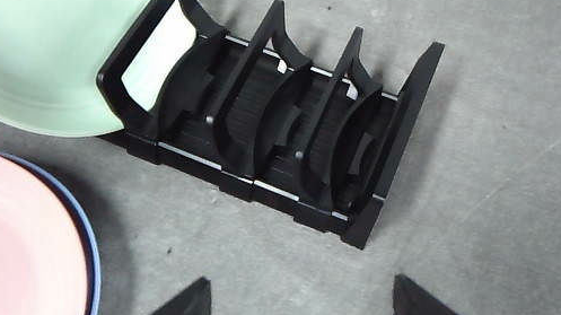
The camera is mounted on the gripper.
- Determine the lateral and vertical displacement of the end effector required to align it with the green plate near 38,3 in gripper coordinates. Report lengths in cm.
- Move the gripper 16.5 centimetres to the left and 5.4 centimetres up.
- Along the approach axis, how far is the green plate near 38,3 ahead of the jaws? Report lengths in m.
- 0.234 metres from the fingertips.
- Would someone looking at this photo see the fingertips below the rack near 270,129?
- Yes.
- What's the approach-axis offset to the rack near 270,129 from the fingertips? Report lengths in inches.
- I'd say 9.3 inches.
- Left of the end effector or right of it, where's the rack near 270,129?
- From what I can see, left.
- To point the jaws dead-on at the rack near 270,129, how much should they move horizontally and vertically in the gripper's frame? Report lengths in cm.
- In the end effector's frame, pointing the fingers straight at the rack near 270,129 calls for a shift of 2.2 centimetres to the left and 2.9 centimetres down.
